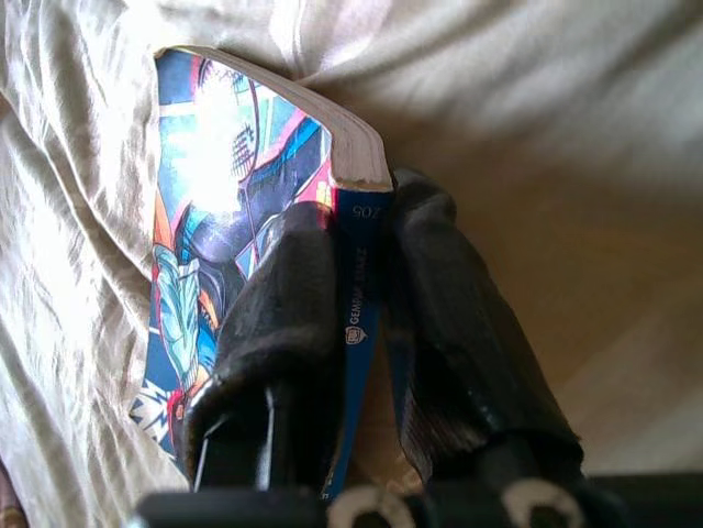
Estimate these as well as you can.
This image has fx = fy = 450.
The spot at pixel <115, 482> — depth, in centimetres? 30.9
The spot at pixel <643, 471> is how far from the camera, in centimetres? 8.5
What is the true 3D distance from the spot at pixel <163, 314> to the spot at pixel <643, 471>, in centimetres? 21.3
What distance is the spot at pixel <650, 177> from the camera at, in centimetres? 8.0
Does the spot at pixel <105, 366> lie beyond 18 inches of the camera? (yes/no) No
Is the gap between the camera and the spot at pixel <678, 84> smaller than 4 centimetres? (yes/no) No
